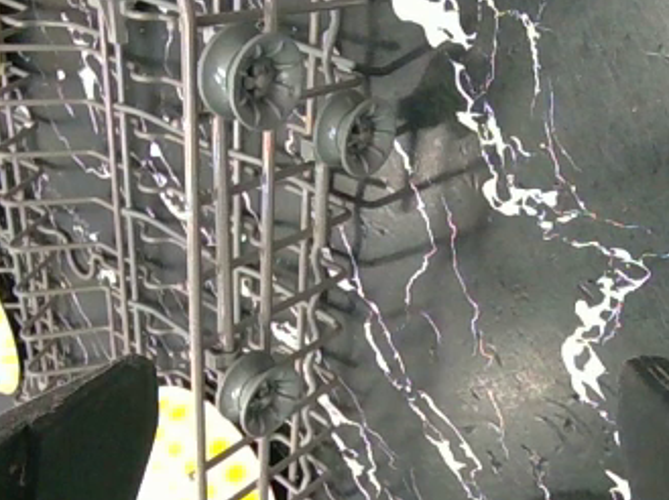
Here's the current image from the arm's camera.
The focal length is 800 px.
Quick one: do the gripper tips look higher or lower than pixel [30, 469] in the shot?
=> higher
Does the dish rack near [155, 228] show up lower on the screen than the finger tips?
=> no
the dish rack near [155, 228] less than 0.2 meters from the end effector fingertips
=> no
